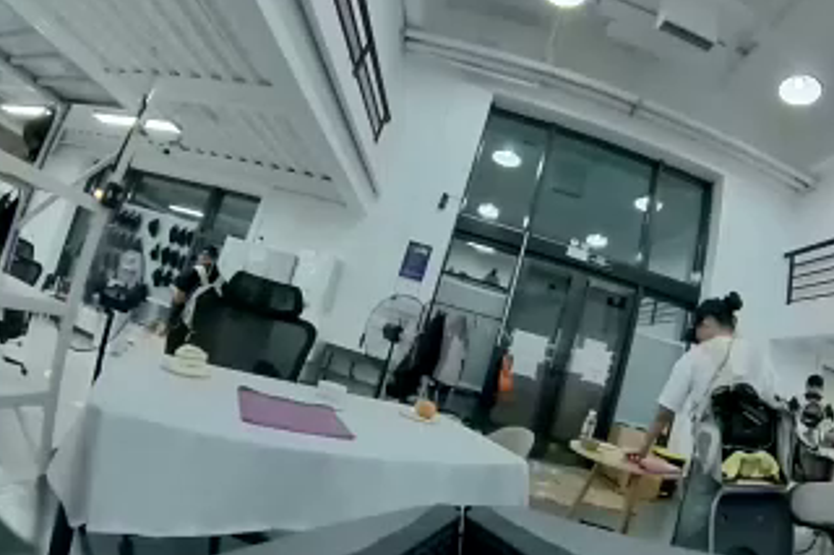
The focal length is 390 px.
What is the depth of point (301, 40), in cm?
207.8
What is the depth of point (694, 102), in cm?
464.6
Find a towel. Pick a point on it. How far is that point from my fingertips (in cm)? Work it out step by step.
Where the fingertips would meet: pixel (487, 488), depth ~ 11.0 cm
Towel: pixel (298, 415), depth ~ 98.8 cm
Ahead = object depth - fingertip depth = 98.8 - 11.0 = 87.8 cm
Right of the fingertips ~ -44.1 cm
Down from the fingertips ~ 23.5 cm
Straight-line distance = sqrt(ahead**2 + right**2 + down**2) = sqrt(87.8**2 + (-44.1)**2 + 23.5**2) = 101.0 cm
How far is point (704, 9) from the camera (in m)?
3.340
